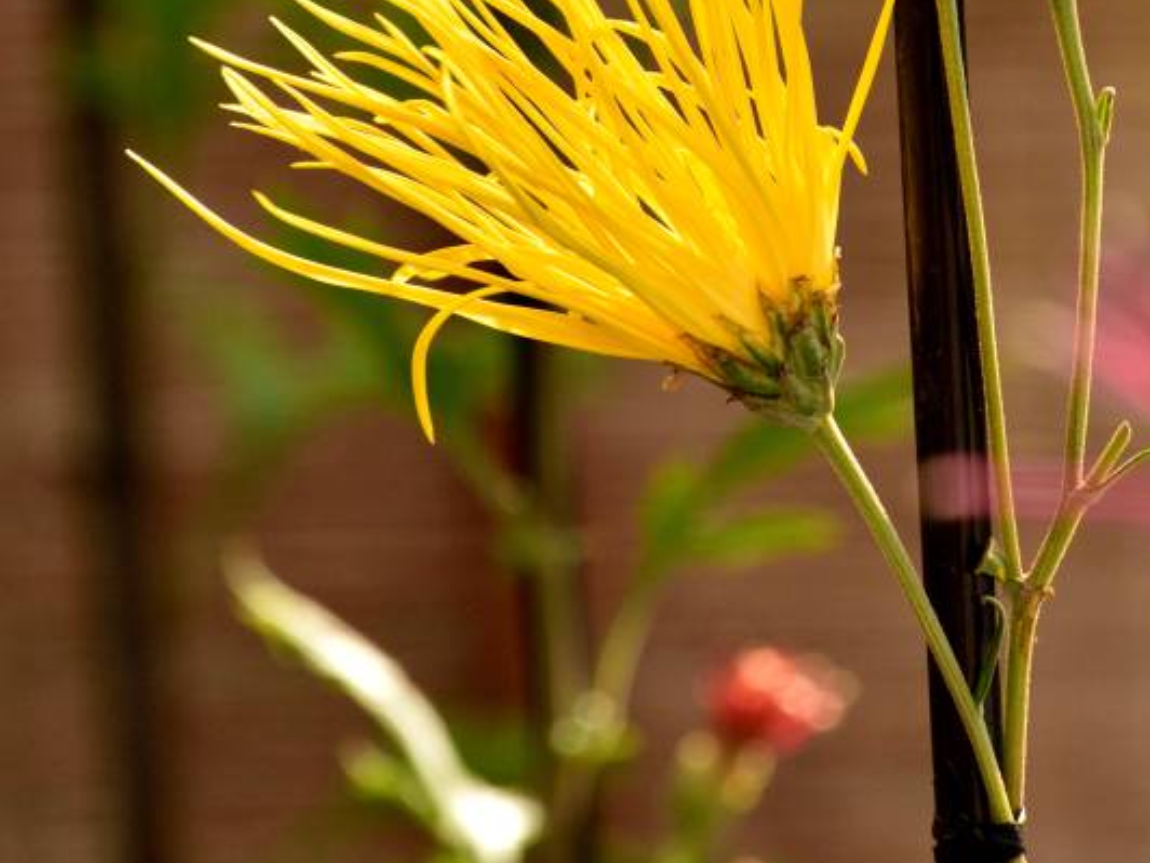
Operator: How far is the yellow flower near (x=589, y=120) from where the picture was taken? [inches]
Robot: 16.2 inches.
